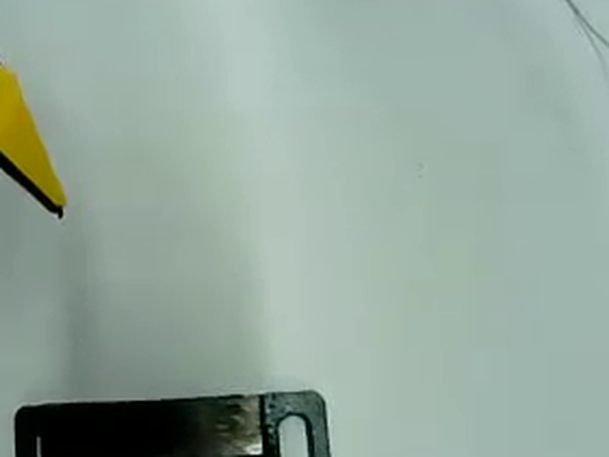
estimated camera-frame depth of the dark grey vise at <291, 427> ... 180 mm
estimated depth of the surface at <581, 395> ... 207 mm
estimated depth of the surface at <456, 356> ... 206 mm
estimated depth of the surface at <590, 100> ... 305 mm
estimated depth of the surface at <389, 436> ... 186 mm
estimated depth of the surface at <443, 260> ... 226 mm
